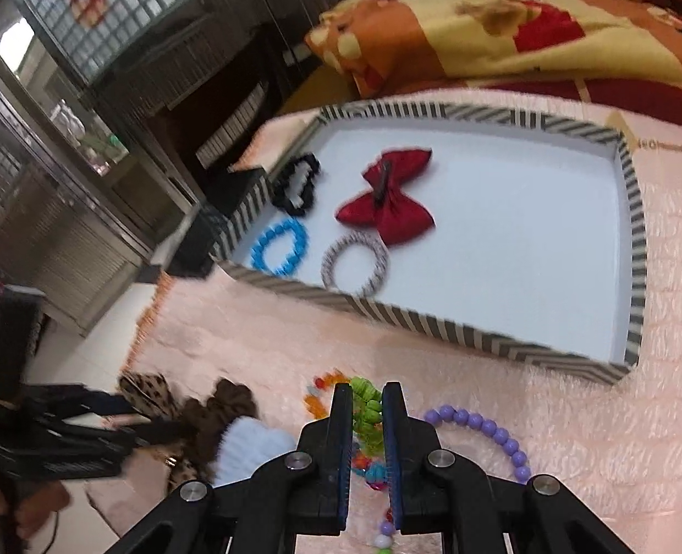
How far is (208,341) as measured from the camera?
284mm

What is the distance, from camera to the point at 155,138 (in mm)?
417

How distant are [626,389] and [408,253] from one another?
0.605 feet

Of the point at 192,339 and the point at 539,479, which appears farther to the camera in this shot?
the point at 192,339

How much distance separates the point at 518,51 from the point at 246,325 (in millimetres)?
391

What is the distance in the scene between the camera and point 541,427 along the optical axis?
15.6 centimetres

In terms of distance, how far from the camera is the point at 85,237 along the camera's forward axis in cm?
161.9

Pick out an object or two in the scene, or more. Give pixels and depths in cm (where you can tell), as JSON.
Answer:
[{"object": "purple bead bracelet", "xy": [489, 426]}, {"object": "grey striped ring", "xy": [357, 264]}, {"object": "striped tray", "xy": [412, 316], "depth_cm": 19.2}, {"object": "green bead bracelet", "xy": [370, 412]}, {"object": "red bow", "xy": [390, 195], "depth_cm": 27.6}, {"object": "orange bracelet", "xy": [321, 393]}]

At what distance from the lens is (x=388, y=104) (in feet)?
1.072

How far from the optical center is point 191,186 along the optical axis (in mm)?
509

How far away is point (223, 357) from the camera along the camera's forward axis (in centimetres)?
26.9

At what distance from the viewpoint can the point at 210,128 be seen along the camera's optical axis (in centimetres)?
48.7

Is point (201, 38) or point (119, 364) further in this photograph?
point (119, 364)

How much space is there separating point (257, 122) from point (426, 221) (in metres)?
0.508

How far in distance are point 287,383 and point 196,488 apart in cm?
16.9

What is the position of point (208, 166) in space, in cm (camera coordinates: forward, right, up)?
(50.9, -21.8, 18.4)

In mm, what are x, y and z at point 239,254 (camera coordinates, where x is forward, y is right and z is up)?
(311, -96, 22)

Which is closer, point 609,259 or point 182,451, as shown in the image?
point 609,259
